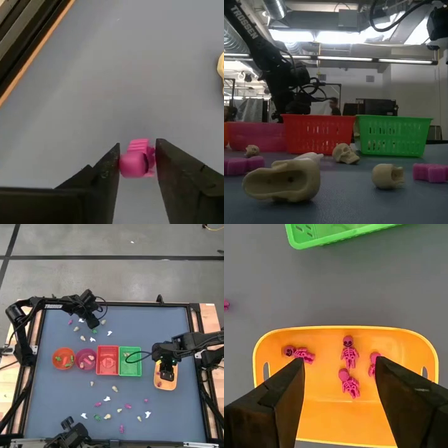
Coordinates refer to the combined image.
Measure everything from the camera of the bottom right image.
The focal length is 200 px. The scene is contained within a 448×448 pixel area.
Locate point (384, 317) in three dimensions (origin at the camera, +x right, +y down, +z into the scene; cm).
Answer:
(5.0, -1.9, 21.5)

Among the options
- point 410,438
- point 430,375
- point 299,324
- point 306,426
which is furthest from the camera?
point 299,324

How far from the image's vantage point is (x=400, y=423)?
8.2 cm

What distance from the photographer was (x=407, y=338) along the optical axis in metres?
0.195

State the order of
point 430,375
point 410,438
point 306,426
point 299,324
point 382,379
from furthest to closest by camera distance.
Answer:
point 299,324, point 306,426, point 430,375, point 382,379, point 410,438

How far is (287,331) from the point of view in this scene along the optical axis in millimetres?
191

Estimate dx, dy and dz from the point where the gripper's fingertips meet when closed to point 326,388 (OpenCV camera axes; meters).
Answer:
(-0.012, 0.042, 0.123)

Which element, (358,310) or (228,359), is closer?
(358,310)

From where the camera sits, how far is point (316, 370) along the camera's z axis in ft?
0.754

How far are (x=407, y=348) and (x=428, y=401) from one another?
0.494 ft

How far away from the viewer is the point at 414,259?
7.98 inches

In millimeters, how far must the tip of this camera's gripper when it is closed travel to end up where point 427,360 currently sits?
97

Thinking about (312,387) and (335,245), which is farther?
(312,387)

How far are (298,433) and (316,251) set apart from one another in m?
0.184

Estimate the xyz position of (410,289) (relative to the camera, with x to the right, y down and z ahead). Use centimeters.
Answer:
(7.4, -4.6, 20.8)

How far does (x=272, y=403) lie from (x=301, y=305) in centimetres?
17.2

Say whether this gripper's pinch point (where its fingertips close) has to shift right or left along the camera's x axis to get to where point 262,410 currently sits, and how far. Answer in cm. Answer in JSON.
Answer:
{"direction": "left", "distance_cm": 2.2}

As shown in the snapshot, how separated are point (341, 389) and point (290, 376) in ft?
0.526

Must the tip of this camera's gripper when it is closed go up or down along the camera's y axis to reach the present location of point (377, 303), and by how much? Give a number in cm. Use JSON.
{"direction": "up", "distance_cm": 5.2}

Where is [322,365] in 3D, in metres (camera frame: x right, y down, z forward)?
(-0.016, 0.033, 0.228)

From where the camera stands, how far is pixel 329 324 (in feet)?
0.729

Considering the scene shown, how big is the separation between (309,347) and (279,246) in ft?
0.373

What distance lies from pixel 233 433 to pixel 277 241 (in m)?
0.217

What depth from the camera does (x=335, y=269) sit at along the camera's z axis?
0.692ft

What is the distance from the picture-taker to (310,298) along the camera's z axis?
21.9 centimetres

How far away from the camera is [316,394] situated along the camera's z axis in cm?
23.6

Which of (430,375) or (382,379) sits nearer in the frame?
(382,379)
